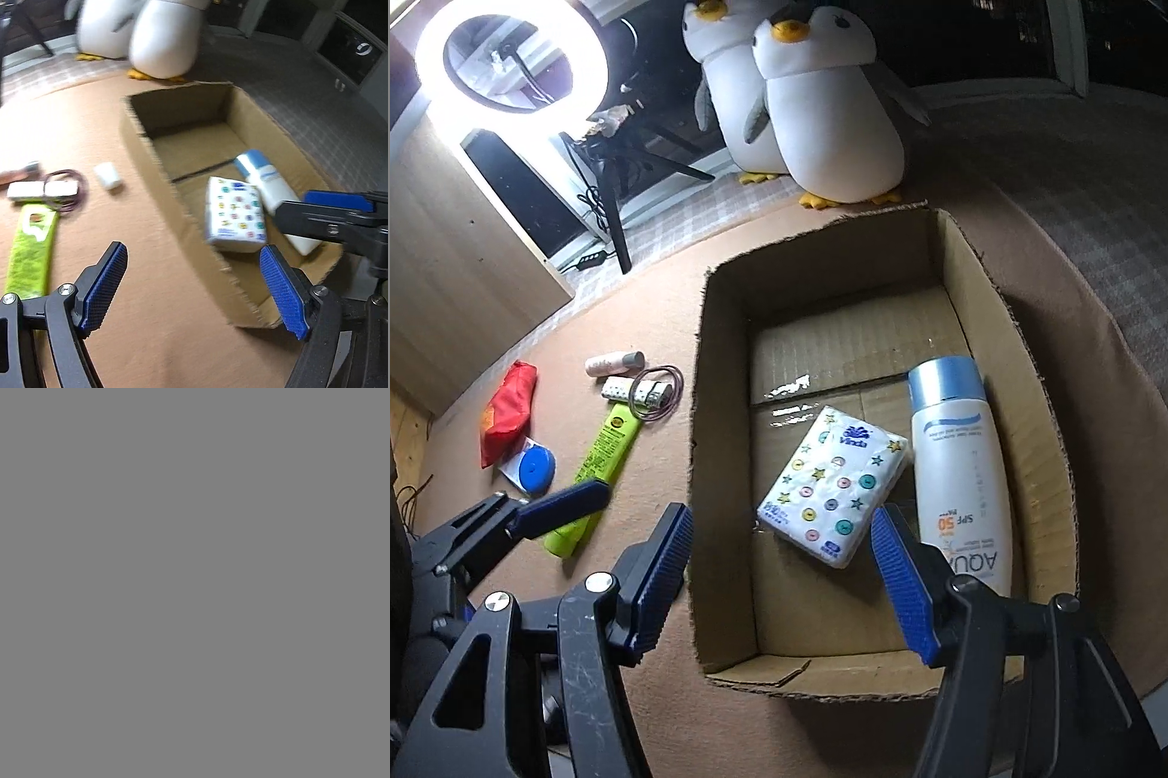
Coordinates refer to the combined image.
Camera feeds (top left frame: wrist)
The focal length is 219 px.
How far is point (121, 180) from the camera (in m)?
0.23
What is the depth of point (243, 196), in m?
0.22
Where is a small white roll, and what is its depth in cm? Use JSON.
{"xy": [107, 173], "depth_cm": 22.1}
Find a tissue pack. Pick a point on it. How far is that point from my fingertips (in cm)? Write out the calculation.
Where the fingertips would meet: pixel (194, 243), depth ≈ 13.1 cm
Tissue pack: pixel (233, 217), depth ≈ 20.4 cm
Forward = object depth − fingertip depth = 20.4 − 13.1 = 7.3 cm
Right of the fingertips ≈ 3.7 cm
Down from the fingertips ≈ -0.5 cm
Straight-line distance = √(forward² + right² + down²) = √(7.3² + 3.7² + (-0.5)²) = 8.2 cm
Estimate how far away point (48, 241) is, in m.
0.17
